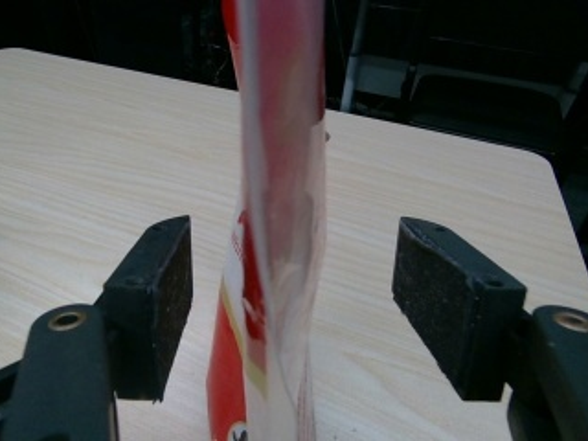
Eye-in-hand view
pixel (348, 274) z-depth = 10.8 inches
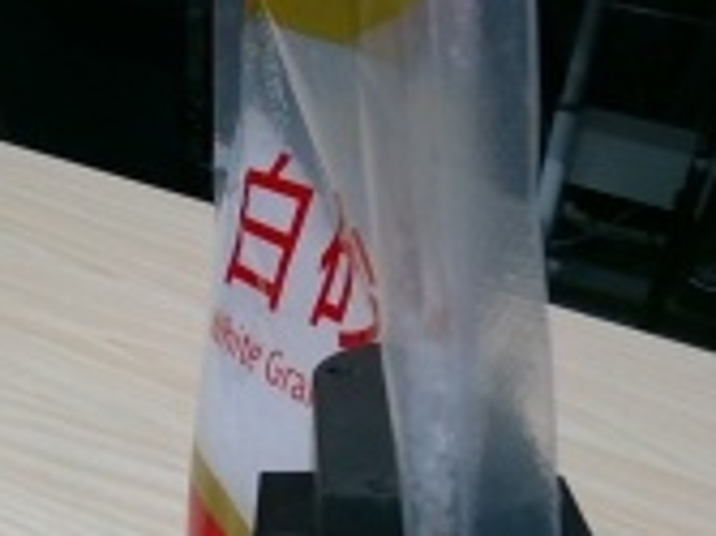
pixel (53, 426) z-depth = 15.2 inches
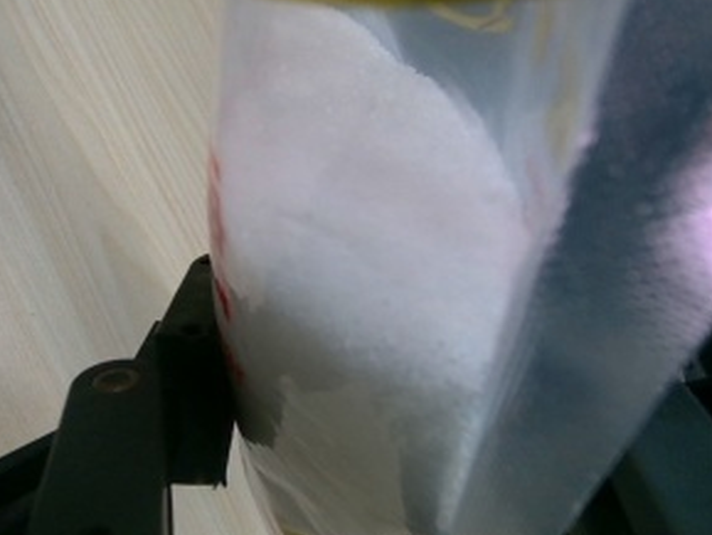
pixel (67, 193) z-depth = 9.1 inches
